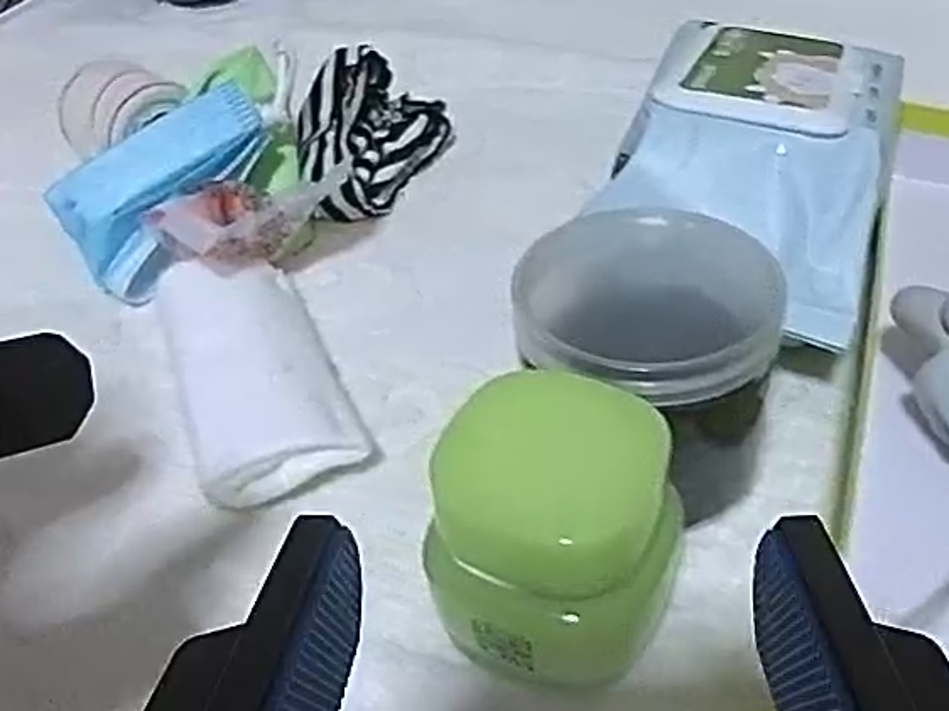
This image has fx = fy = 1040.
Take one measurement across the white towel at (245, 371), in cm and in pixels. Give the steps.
Physical size: about 4.5 cm
Edge pixels: (181, 399), (320, 340)
Apparent size = sqrt((320 - 181)^2 + (399 - 340)^2) = 151 px
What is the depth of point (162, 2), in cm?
58.5
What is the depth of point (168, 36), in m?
0.544
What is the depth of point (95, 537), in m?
0.263
